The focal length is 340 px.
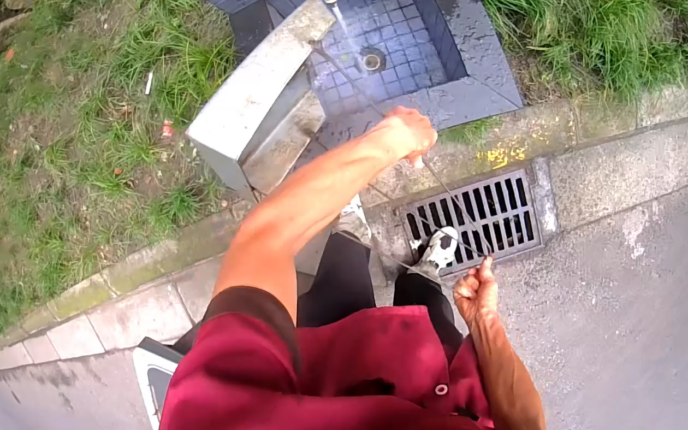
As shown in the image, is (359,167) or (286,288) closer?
(286,288)

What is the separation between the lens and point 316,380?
15.51 inches

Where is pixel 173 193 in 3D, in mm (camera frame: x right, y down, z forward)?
(-649, -94, 1158)

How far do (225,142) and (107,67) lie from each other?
1.09 m

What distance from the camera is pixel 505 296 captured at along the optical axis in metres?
1.16

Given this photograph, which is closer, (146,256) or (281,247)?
(281,247)

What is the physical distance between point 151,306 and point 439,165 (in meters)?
1.46

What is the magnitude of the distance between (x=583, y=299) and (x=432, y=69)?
3.554 feet

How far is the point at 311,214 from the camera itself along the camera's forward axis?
1.014 ft

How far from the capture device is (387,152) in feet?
1.25

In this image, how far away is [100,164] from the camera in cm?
114.1

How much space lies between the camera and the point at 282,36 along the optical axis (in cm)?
46.5

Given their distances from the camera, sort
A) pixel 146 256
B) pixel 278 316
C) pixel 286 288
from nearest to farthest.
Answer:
pixel 278 316 → pixel 286 288 → pixel 146 256

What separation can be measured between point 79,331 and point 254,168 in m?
1.99

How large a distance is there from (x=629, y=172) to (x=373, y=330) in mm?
1263

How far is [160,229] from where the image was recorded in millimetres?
1235

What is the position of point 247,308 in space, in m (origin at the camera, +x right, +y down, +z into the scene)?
(-0.069, 0.065, 0.224)

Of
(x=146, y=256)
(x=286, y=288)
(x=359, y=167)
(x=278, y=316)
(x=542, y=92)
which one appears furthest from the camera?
(x=146, y=256)

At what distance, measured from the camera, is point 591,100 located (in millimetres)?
892

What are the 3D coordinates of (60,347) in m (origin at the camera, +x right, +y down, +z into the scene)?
(-2.162, 0.900, 1.678)

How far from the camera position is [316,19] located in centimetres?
46.9

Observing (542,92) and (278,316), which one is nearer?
(278,316)

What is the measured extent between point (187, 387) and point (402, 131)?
13.69 inches
